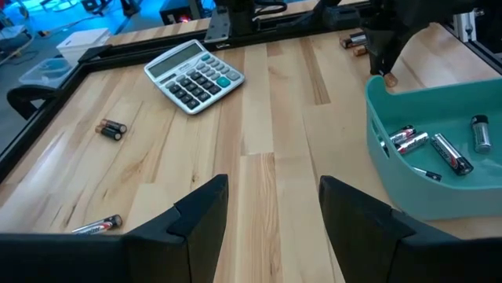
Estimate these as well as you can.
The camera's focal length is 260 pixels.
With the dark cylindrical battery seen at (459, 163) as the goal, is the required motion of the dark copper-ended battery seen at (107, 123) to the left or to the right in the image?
Right.

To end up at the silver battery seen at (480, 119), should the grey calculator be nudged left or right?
Right.

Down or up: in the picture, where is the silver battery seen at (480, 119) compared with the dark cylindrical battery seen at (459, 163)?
Up.

